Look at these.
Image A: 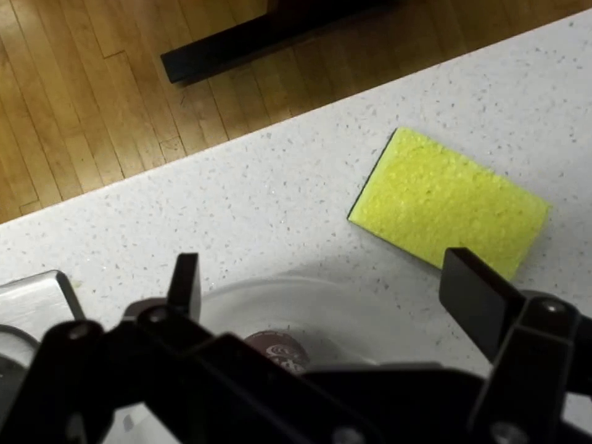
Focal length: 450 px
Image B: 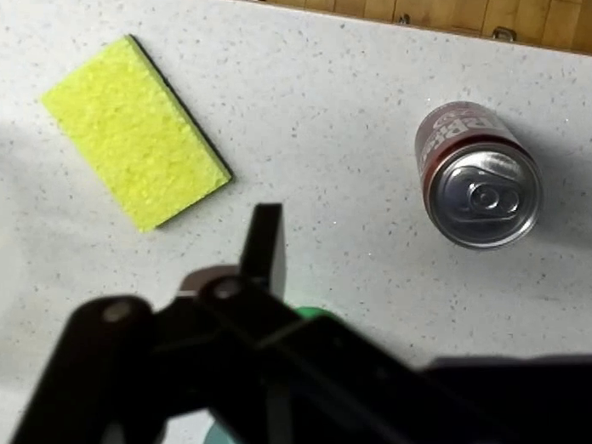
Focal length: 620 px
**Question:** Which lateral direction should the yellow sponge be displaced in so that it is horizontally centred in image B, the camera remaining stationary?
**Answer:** right

